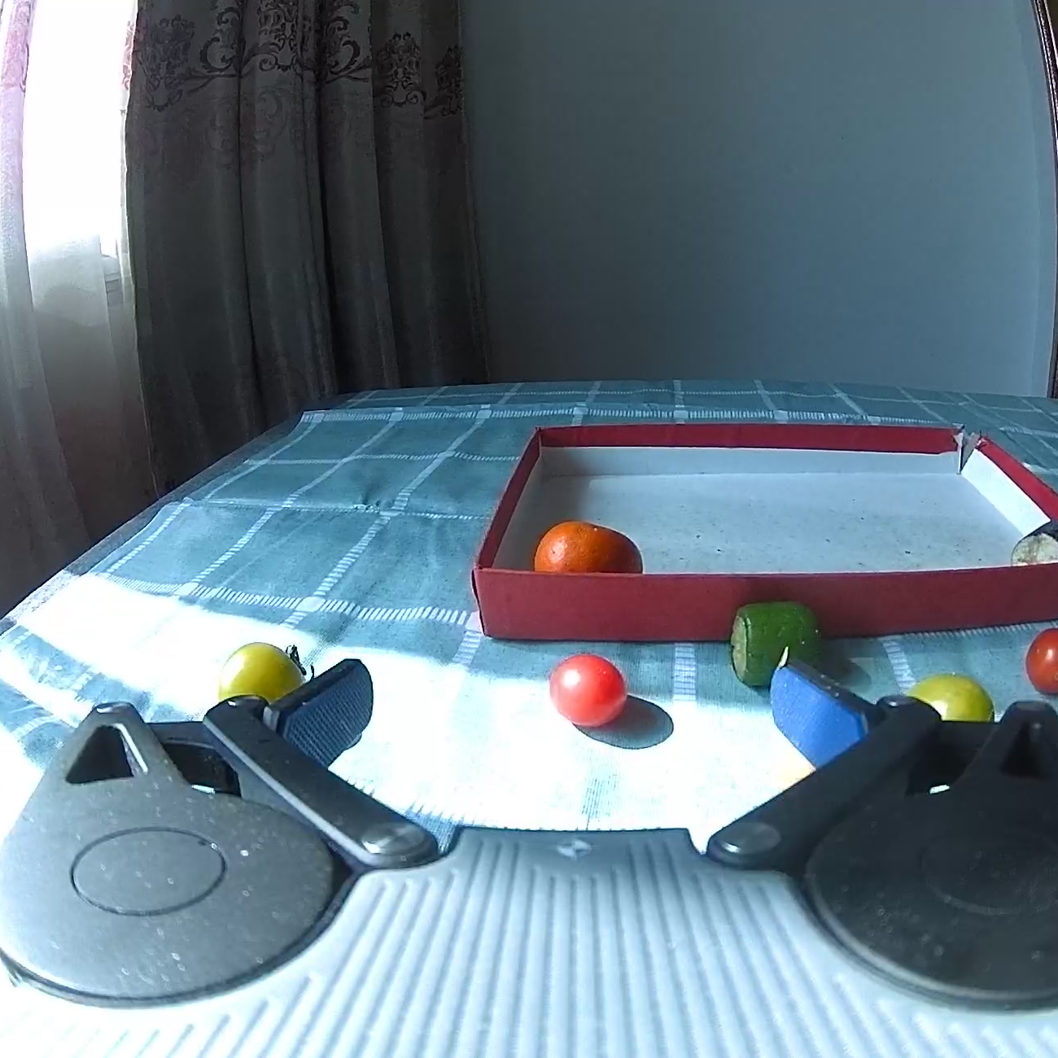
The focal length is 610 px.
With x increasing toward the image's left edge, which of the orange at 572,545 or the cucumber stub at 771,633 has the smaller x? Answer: the cucumber stub
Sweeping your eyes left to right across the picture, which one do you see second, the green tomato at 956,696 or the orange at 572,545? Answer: the green tomato
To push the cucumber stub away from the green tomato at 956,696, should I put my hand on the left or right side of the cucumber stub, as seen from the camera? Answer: right
